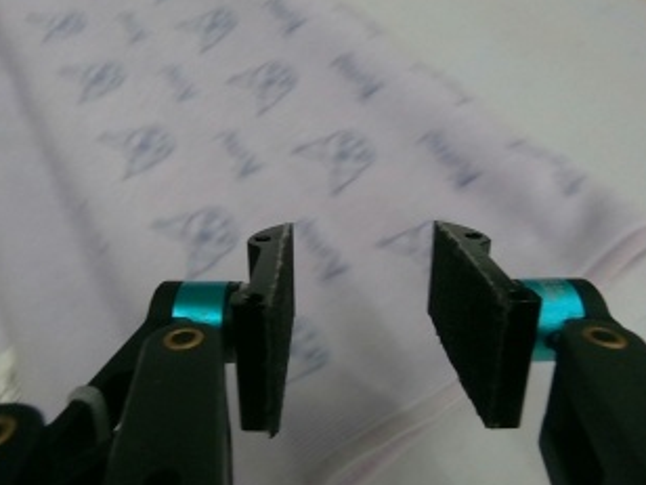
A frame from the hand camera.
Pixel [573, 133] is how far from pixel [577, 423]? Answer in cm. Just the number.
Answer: 16.6
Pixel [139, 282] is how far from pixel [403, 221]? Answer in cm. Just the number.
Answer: 10.0
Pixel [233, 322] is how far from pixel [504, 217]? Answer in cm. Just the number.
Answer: 13.3
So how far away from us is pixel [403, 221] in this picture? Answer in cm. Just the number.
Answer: 17.6
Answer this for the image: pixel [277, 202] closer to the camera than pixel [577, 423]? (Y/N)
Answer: N
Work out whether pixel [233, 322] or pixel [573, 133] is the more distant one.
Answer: pixel [573, 133]
